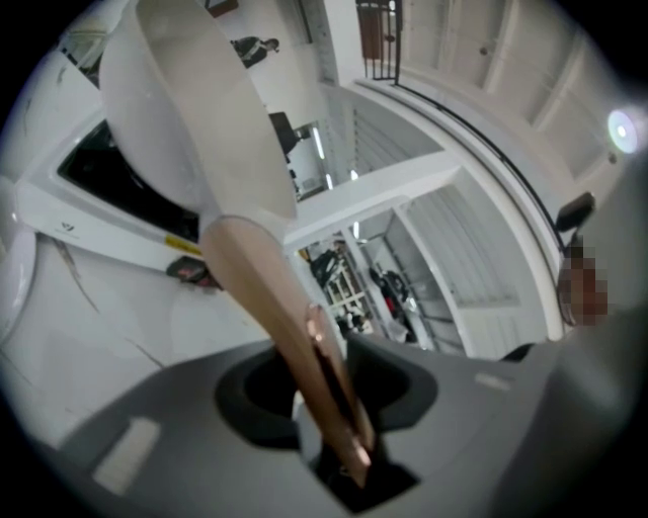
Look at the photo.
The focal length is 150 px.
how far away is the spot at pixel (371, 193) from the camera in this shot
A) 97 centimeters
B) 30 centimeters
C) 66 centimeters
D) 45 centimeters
A

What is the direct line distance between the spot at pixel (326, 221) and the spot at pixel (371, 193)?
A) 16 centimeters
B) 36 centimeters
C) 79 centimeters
B

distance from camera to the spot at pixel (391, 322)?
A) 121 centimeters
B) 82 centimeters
B

